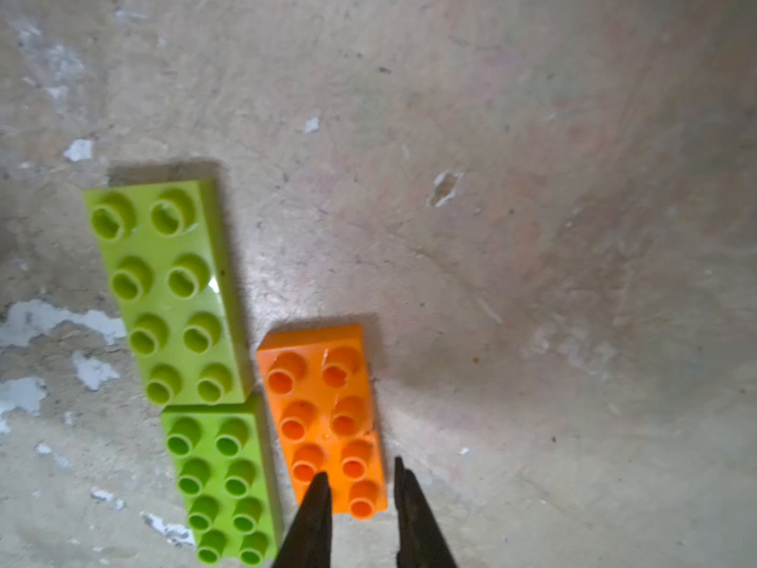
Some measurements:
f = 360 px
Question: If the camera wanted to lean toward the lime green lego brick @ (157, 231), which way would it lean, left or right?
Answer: left

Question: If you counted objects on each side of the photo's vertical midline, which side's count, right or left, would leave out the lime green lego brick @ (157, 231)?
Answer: right

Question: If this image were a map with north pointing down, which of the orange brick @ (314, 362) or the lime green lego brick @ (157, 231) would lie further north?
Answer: the orange brick

